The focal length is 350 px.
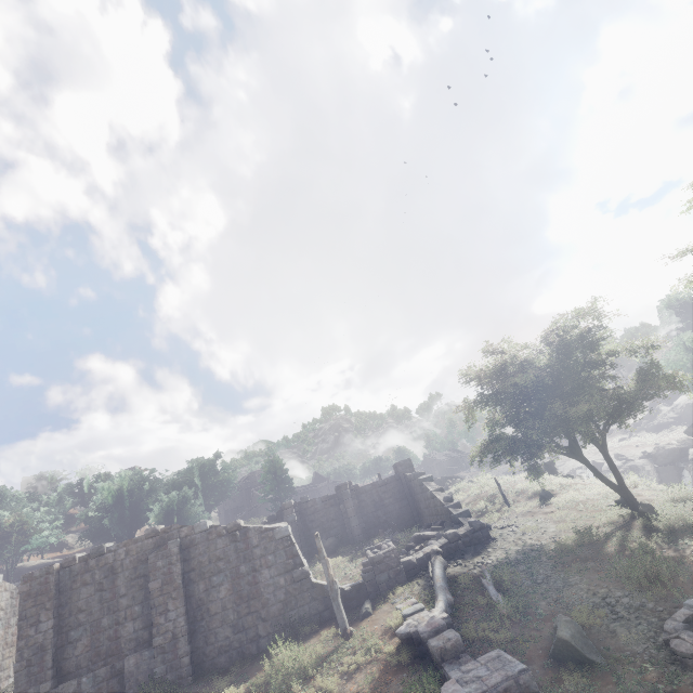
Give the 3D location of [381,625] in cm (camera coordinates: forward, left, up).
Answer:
(1266, -129, -1019)

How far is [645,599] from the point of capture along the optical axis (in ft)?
30.8

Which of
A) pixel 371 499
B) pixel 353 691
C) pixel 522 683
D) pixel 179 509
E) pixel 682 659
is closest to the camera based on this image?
pixel 522 683

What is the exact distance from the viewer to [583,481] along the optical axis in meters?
24.2

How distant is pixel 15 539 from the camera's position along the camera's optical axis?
2088 inches

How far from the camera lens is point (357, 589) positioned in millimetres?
15516

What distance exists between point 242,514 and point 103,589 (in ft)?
180

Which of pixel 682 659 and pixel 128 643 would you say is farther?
pixel 128 643

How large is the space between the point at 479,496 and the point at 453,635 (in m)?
20.1

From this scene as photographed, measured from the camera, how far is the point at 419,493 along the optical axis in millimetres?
23516

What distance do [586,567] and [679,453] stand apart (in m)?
41.5

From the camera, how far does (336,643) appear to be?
12867 mm

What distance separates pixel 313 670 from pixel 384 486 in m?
15.4

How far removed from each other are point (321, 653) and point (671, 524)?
43.3 ft

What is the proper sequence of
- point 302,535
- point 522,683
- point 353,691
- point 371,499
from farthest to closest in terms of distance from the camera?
point 371,499
point 302,535
point 353,691
point 522,683

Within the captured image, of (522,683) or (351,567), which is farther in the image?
(351,567)

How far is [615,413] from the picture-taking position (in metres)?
15.3

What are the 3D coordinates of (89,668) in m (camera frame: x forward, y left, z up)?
(13.78, 10.23, -12.81)

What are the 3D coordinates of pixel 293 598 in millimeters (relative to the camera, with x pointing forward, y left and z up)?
(15258, 2313, -11086)

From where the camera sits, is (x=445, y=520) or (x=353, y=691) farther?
(x=445, y=520)

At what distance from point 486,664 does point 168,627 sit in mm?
13285

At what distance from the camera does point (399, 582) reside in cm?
1548

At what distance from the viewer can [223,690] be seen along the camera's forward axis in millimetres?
12406
